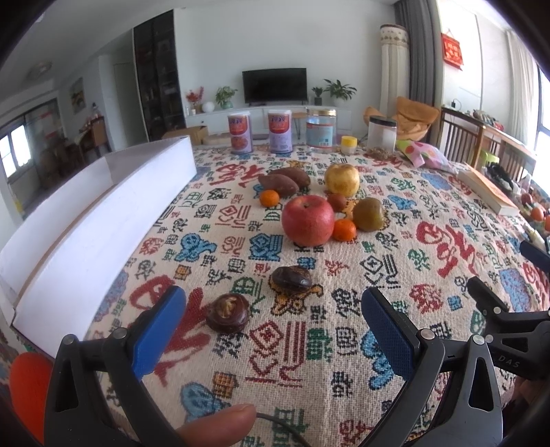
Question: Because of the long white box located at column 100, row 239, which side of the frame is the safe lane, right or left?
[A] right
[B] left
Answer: A

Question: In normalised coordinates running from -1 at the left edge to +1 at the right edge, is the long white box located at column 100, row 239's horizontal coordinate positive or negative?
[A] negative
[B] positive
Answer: A

